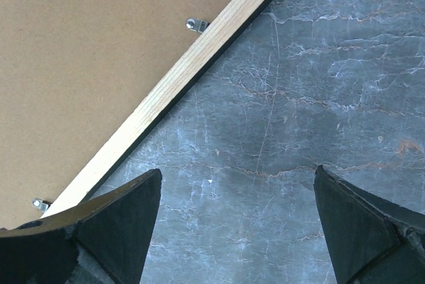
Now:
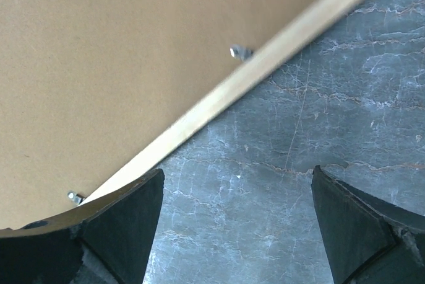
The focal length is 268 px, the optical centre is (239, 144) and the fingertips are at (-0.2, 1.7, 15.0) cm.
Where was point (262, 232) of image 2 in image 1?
[235, 236]
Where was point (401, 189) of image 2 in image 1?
[366, 188]
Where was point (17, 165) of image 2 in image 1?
out of view
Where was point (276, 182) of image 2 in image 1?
[247, 185]
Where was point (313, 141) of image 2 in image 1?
[283, 143]
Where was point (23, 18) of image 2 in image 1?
out of view
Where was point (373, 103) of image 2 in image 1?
[338, 107]
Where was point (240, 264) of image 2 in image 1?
[214, 269]
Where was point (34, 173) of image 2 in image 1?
out of view
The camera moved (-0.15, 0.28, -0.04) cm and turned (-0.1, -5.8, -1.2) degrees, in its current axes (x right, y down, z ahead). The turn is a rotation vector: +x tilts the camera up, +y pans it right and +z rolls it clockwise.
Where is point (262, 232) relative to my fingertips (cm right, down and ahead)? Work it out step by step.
Match in image 1: (235, 236)
Lens distortion: small
With the camera's turn undone = (235, 236) rotated by (0.1, 5.8, 1.2) degrees = (260, 236)
Shift in y = 236 − 232 = 4 px, too small to triangulate
Depth by eye ≈ 22.1 cm
Right of the camera = (x − centre x) × depth ÷ focal length = (262 − 239) × 22.1 ÷ 268 = 1.9 cm
Down from the camera = (y − centre y) × depth ÷ focal length = (232 − 144) × 22.1 ÷ 268 = 7.3 cm
From the fingertips = (right, down, depth) − fingertips = (1.9, 7.3, 22.1) − (-0.2, 1.7, 15.0) = (2.1, 5.6, 7.1) cm
Between the fingers? no
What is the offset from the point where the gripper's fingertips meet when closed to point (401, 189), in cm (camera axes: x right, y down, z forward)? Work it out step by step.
Match in image 1: (366, 188)
Lens distortion: small
With the camera's turn undone = (366, 188) rotated by (0.1, 5.8, 1.2) degrees = (400, 193)
Shift in y = 193 − 189 = 4 px, too small to triangulate
Depth by eye ≈ 19.6 cm
Right of the camera = (x − centre x) × depth ÷ focal length = (401 − 239) × 19.6 ÷ 268 = 11.8 cm
Down from the camera = (y − centre y) × depth ÷ focal length = (189 − 144) × 19.6 ÷ 268 = 3.3 cm
From the fingertips = (right, down, depth) − fingertips = (11.8, 3.3, 19.6) − (-0.2, 1.7, 15.0) = (12.0, 1.6, 4.6) cm
Between the fingers? no
